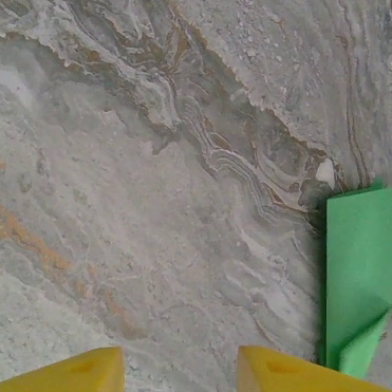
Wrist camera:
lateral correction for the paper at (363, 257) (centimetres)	13.2 right
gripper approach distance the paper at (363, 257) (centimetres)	18.4
